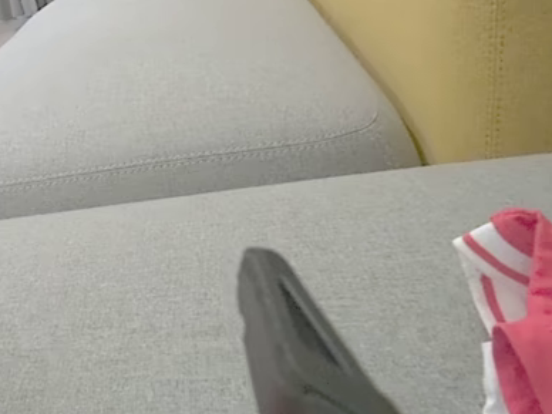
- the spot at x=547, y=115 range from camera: 593 millimetres
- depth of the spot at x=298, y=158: 645 millimetres
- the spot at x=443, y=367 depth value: 281 millimetres
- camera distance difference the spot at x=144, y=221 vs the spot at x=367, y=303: 110 millimetres
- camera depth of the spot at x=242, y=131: 657 millimetres
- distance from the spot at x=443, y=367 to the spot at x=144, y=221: 211 millimetres
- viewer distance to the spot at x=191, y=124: 666 millimetres
